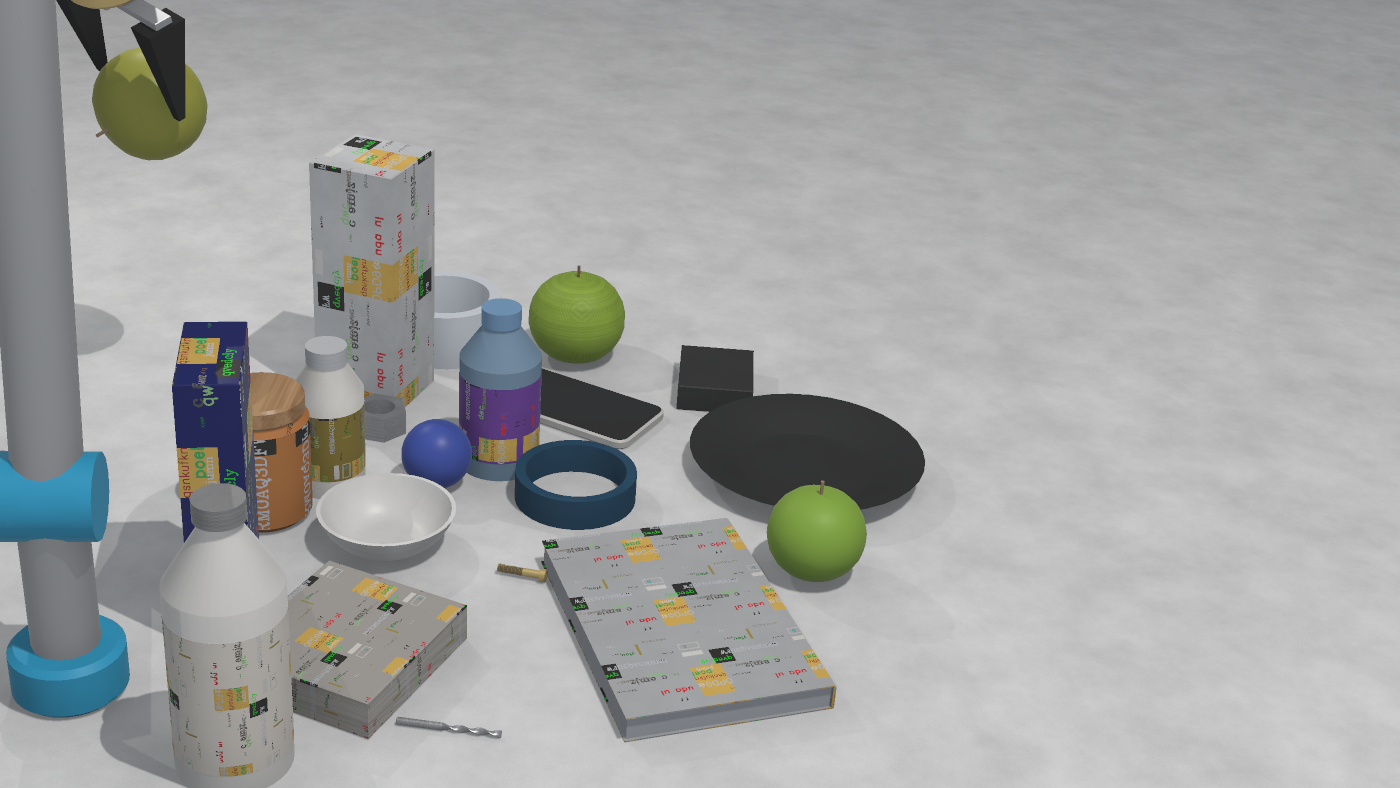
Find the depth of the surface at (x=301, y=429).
1.26 m
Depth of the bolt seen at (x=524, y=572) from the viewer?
1.25 m
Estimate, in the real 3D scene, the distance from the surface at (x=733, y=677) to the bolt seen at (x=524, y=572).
0.19 m
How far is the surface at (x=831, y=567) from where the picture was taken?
1.25 m
